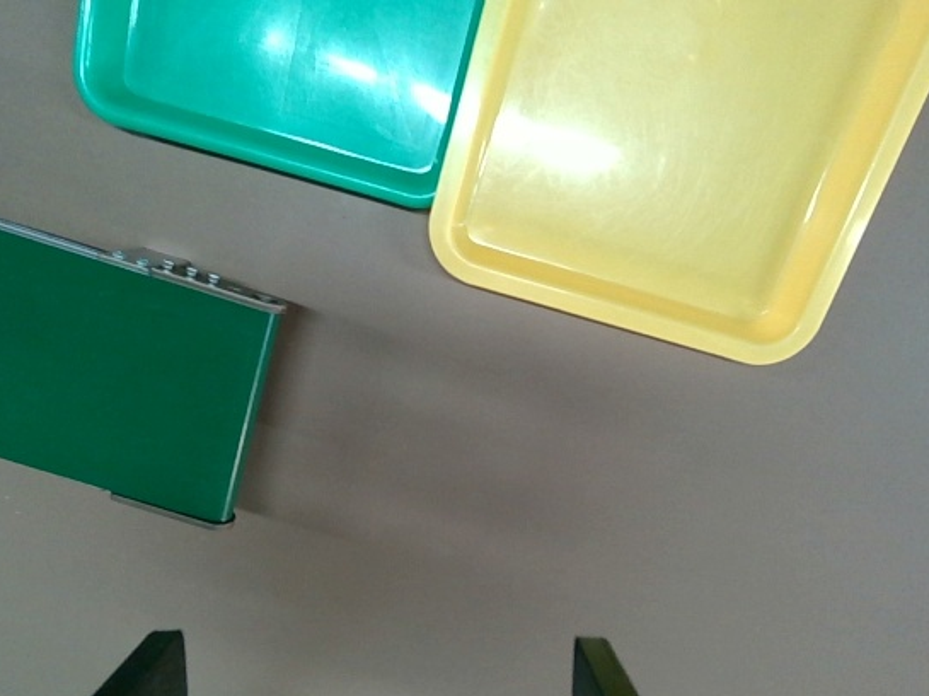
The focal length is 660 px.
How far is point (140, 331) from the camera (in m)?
0.409
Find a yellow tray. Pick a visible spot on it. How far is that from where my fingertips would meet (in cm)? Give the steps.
Where the fingertips would meet: pixel (385, 652), depth ≈ 16.4 cm
Yellow tray: pixel (669, 169), depth ≈ 42.9 cm
Forward = object depth - fingertip depth = 42.9 - 16.4 = 26.5 cm
Right of the fingertips ≈ 16.8 cm
Down from the fingertips ≈ -21.8 cm
Distance = √(forward² + right² + down²) = √(26.5² + 16.8² + (-21.8)²) = 38.2 cm
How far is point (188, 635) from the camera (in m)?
0.557
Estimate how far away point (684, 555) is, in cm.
51.2
